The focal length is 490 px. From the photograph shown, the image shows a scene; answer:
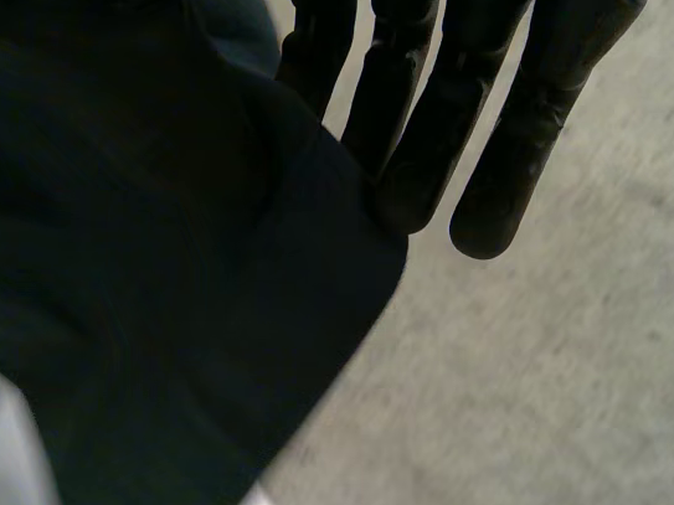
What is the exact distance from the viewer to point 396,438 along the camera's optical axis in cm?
57.5

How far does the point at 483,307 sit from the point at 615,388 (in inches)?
6.19

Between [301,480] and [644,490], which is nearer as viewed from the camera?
[644,490]

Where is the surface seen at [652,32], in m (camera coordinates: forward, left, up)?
(0.566, -0.368, 0.257)

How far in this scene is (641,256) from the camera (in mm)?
532

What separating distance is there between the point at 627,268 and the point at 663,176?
0.110 metres

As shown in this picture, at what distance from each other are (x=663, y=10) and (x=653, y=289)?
328mm

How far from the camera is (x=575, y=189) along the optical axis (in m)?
0.563

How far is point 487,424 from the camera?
0.549 metres

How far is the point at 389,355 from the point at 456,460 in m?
0.138

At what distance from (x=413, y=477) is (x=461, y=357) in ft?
0.480

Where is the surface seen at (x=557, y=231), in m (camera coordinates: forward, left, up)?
(0.560, -0.253, 0.024)

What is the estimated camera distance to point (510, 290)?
1.853 feet

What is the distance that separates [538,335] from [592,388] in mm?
76

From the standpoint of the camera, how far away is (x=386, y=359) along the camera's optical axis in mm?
593

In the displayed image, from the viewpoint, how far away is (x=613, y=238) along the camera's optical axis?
1.779 ft

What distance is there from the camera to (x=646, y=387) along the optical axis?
0.511 metres

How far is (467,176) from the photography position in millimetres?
597

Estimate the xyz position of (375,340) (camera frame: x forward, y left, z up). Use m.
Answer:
(0.602, -0.047, -0.108)
